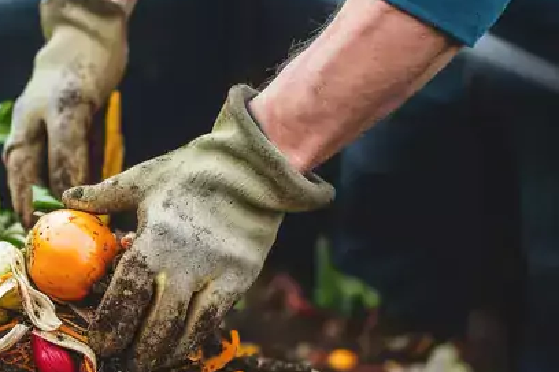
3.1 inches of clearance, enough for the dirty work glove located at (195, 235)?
no

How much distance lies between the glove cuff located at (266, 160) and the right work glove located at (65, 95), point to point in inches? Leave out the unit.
9.6

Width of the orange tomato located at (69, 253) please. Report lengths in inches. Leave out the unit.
2.5

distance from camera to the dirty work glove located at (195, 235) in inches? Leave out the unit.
40.5

